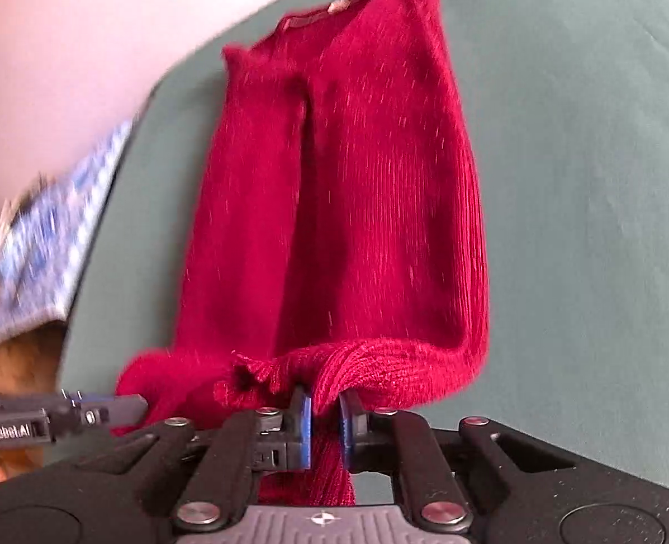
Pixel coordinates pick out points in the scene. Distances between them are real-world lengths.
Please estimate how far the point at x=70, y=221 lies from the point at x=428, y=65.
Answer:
66.6 centimeters
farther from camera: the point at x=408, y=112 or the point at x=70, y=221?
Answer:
the point at x=70, y=221
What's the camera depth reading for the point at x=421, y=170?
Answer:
24.4 centimeters
